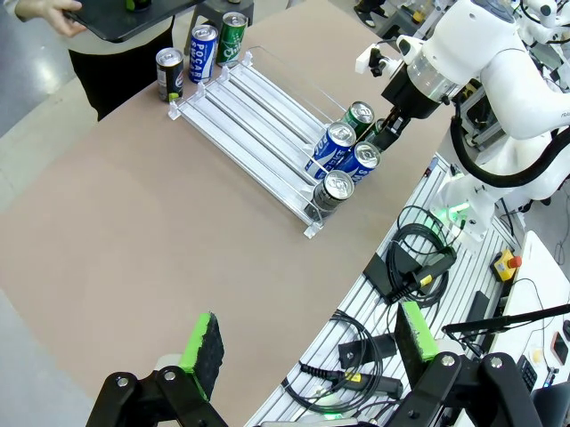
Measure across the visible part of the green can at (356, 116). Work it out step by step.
Real size ≈ 4.9 cm
Endpoints: (348, 109), (368, 127)
Size in the image = √((368 - 348)² + (127 - 109)²) = 27 px
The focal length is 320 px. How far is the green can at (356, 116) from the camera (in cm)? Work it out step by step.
Distance from the camera = focal length × real size / size in the image = 320 × 4.9 / 27 = 58.1 cm
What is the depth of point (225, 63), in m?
0.673
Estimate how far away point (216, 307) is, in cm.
52.3
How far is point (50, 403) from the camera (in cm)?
98.6
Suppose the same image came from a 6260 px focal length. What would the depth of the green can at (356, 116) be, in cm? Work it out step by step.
Distance from the camera = focal length × real size / size in the image = 6260 × 4.9 / 27 = 1136.1 cm
